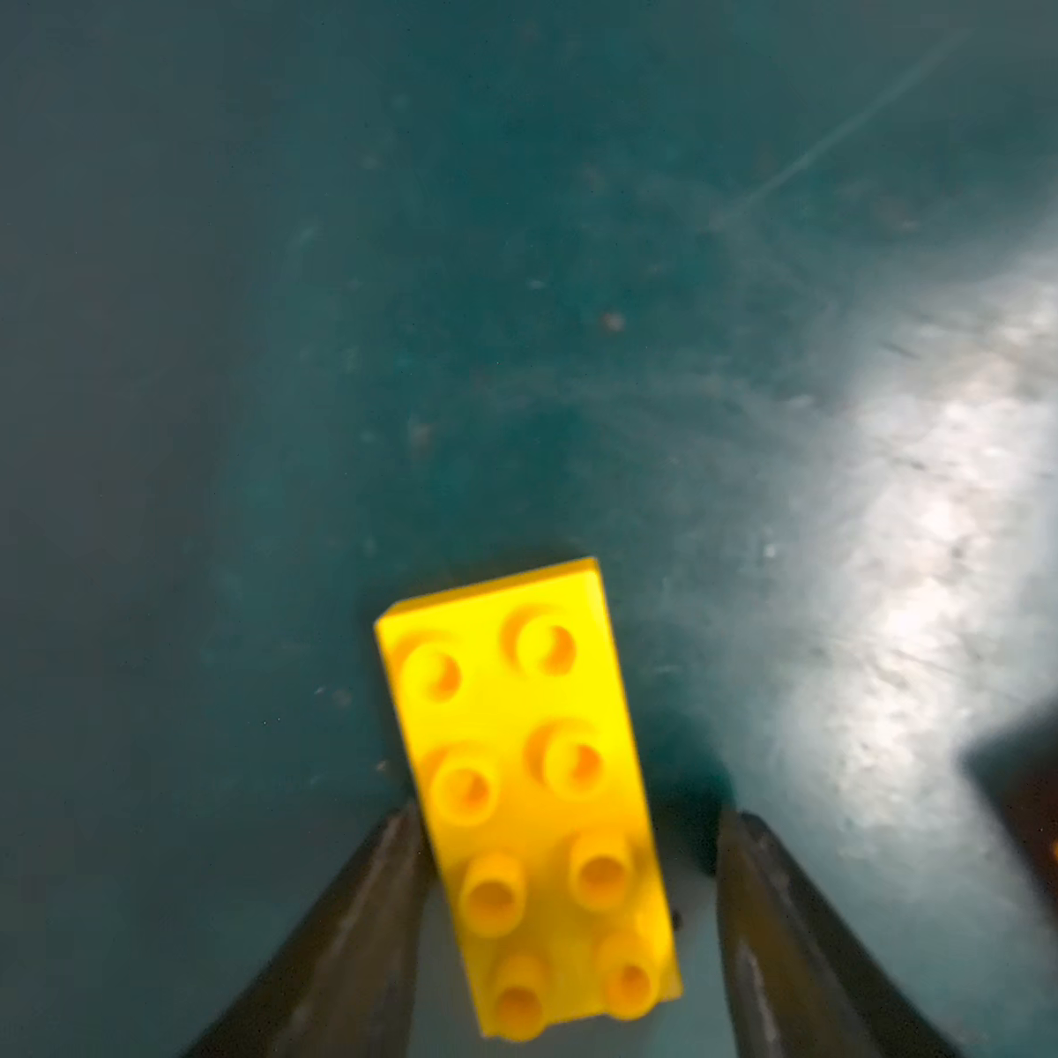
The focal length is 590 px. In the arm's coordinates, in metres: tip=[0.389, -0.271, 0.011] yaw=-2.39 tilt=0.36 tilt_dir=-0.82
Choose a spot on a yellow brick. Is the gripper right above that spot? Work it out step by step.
Yellow brick: at (527, 798)
Where the gripper would land: (577, 853)
Gap right in the image ≈ -0.007 m
Gap up in the image ≈ 0.015 m
Image right, in the arm's axes = (cos(yaw), sin(yaw)) = (cos(-2.39), sin(-2.39)) = (-0.731, -0.683)
Image up, in the arm's axes = (-sin(yaw), cos(yaw)) = (0.683, -0.731)
Move = gap right * image right + gap up * image up = -0.007 * (-0.731, -0.683) + 0.015 * (0.683, -0.731) = (0.015, -0.006) m
Goal = tip + move = (0.389, -0.271) + (0.015, -0.006) = (0.404, -0.277) m
Length of the move = sqrt(0.015^2 + (-0.006)^2) = 0.016 m
Lined up (within 0.02 m)? 0.016 < 0.02, so yes
